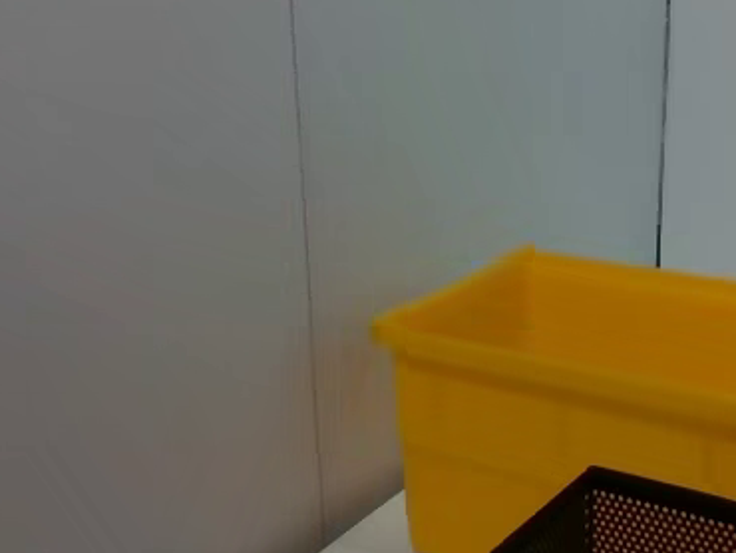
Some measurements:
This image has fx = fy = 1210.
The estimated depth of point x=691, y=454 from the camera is 46.1 cm.
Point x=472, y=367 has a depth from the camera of 50.7 cm.
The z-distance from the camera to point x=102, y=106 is 45.9 cm.
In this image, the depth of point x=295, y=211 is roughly 55.6 cm.
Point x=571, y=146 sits 76.4 cm from the camera.
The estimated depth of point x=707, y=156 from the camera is 85.7 cm.
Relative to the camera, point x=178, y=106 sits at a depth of 49.0 cm.
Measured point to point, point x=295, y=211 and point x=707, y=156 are 41.1 cm apart.
